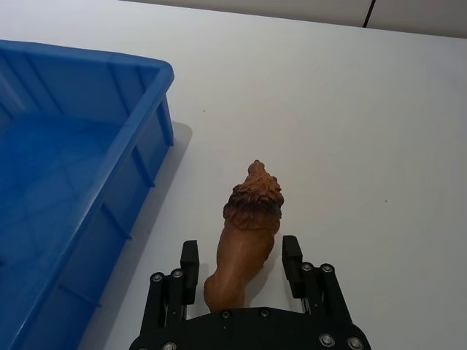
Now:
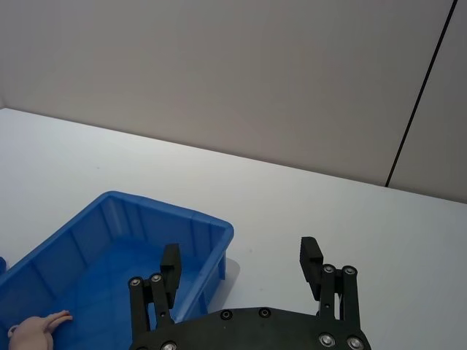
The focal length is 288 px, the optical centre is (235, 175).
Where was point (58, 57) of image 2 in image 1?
out of view
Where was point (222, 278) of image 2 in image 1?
[170, 143]
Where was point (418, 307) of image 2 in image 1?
[405, 148]
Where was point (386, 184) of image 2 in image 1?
[364, 25]
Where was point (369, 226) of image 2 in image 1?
[347, 71]
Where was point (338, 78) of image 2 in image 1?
out of view
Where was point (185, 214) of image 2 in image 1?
[99, 57]
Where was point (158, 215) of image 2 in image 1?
[62, 66]
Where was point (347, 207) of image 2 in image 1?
[320, 53]
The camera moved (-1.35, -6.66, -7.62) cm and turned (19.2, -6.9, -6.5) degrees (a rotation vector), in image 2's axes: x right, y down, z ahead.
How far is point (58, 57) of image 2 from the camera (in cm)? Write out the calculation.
In image 1: out of view, so can't triangulate
Depth by eye ≈ 62.9 cm
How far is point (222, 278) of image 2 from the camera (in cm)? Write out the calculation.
In image 1: (170, 143)
Lens distortion: small
With the camera's turn undone = (170, 143) rotated by (-19.2, 6.9, 6.5) degrees = (204, 235)
Shift in y = 235 - 278 = -43 px
Pixels from centre = 235 - 175 = 60 px
Depth = (focal length × move down - pixels from centre × move ahead) / shift = (288 × (-6.66) - 60 × (-7.62)) / (-43) = (-1918.08 - (-457.2)) / (-43) = -1460.88 / (-43) = 34.0 cm
